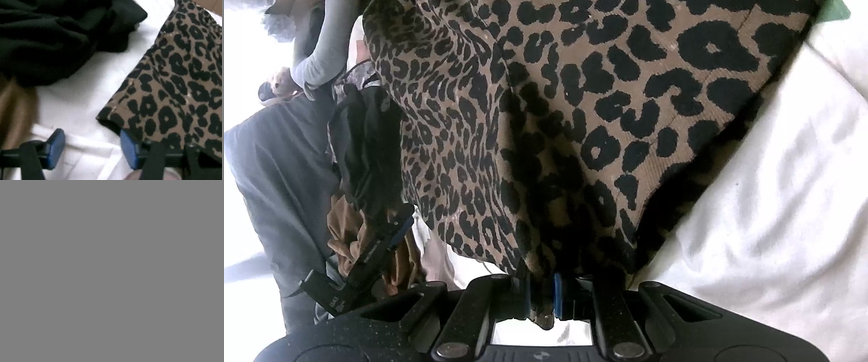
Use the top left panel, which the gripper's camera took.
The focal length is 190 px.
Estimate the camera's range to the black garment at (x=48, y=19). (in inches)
4.6

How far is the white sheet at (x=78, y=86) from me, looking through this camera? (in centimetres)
17.8

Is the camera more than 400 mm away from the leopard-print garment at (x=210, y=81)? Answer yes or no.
no

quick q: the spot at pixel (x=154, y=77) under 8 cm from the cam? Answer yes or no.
no

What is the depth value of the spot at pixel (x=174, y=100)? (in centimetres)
19.0

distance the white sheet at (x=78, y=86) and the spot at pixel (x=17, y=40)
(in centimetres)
7.6

